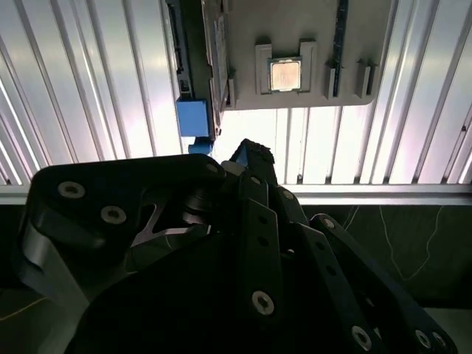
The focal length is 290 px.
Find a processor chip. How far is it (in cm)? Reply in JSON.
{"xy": [285, 71], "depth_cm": 31.9}
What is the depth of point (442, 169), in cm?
39.6
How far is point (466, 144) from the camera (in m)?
0.37
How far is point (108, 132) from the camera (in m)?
0.39
